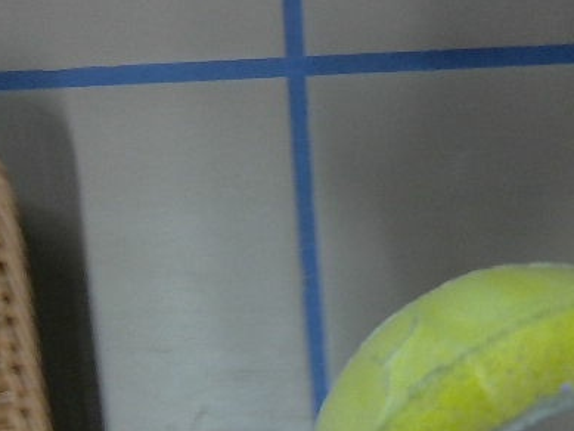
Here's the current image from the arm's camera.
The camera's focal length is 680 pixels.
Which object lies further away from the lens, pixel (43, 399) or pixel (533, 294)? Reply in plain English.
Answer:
When pixel (43, 399) and pixel (533, 294) are compared by camera distance, the farther is pixel (43, 399).
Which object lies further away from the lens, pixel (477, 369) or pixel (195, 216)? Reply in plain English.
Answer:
When pixel (477, 369) and pixel (195, 216) are compared by camera distance, the farther is pixel (195, 216).
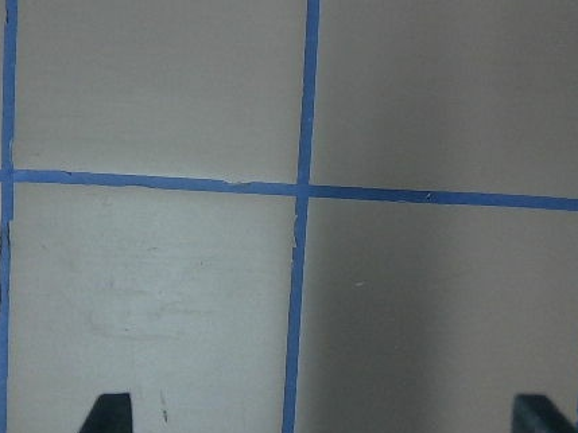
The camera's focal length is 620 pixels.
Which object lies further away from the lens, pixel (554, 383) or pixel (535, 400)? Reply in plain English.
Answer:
When pixel (554, 383) and pixel (535, 400) are compared by camera distance, the farther is pixel (554, 383).
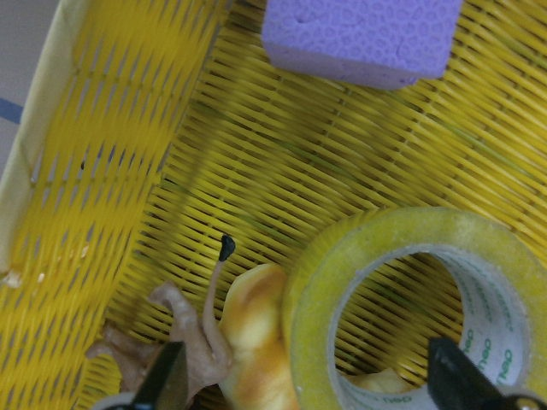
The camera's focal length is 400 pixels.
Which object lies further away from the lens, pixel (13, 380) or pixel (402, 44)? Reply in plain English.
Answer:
When pixel (13, 380) and pixel (402, 44) are compared by camera distance, the farther is pixel (13, 380).
